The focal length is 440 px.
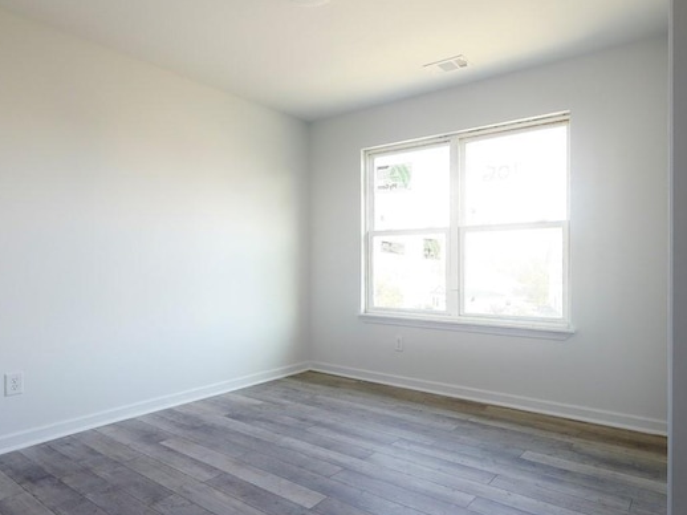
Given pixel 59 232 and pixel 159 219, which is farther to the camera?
pixel 159 219

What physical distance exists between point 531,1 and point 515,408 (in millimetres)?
2701

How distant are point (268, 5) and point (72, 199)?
1700mm

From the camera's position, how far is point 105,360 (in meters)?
2.93

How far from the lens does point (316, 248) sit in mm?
4589

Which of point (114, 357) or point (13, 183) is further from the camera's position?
point (114, 357)

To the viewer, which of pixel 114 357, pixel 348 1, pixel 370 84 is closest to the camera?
pixel 348 1

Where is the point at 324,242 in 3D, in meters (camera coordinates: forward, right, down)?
(4.52, -0.20, -0.15)

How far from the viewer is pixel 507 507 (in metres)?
1.94

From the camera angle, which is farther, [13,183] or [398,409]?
[398,409]

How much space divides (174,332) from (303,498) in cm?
184

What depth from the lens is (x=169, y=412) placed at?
316cm

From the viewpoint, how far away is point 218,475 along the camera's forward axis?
2.20 meters

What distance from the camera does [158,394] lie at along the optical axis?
10.6 ft

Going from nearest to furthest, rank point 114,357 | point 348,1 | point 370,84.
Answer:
point 348,1
point 114,357
point 370,84

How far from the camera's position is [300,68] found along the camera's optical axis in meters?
3.33

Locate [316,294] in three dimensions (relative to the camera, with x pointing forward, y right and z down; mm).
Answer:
(4568, -288, 385)

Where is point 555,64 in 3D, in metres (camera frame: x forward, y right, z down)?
(3.27, 1.52, -1.39)

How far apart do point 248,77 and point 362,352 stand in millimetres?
2608

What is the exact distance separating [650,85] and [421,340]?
2427mm

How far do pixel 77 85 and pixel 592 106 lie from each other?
345 cm

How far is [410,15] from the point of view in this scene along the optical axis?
2.62 metres

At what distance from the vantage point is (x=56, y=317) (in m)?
2.68
